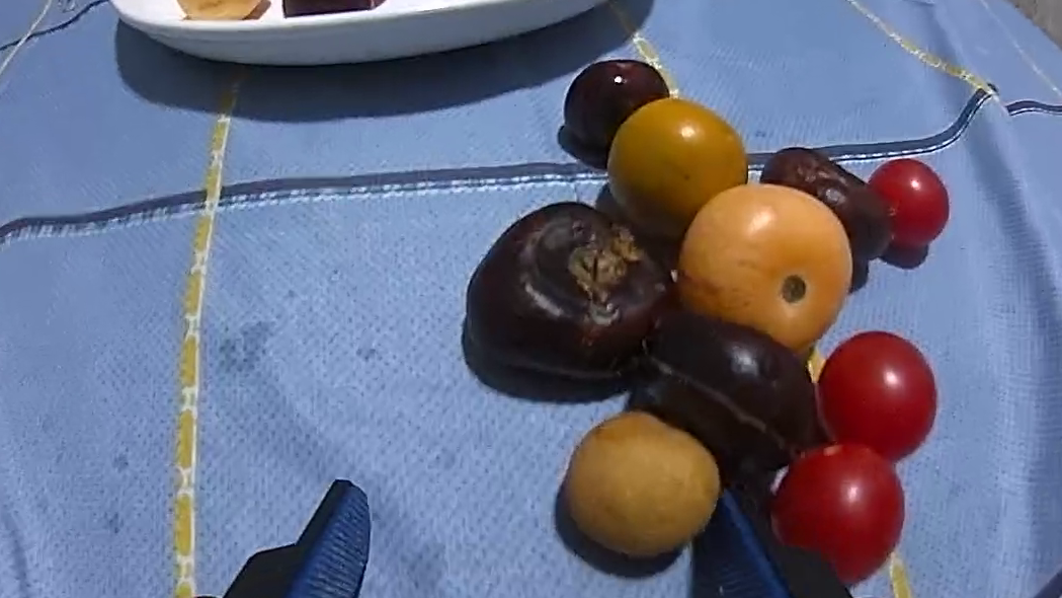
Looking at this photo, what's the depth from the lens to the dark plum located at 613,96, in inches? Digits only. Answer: 6.6
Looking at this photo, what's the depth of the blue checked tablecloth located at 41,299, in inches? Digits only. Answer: 5.6
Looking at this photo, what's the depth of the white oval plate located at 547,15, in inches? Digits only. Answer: 7.6
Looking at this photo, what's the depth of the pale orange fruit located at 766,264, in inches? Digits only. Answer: 5.0
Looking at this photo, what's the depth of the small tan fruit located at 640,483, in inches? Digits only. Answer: 4.2
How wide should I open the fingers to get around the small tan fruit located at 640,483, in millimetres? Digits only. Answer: 28
